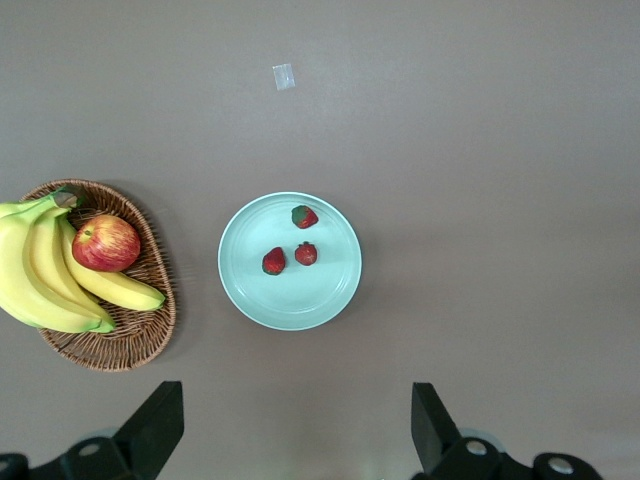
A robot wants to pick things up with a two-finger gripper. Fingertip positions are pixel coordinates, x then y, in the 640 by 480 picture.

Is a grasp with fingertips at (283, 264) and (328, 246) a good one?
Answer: No

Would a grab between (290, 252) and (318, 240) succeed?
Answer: Yes

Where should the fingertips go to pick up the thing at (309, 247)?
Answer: [[289, 248], [323, 253]]

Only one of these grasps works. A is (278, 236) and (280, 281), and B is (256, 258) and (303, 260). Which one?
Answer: A

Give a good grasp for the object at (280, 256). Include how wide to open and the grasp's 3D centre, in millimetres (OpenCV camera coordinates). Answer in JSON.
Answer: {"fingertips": [[258, 251], [292, 266]], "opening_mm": 51, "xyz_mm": [-68, 21, 551]}

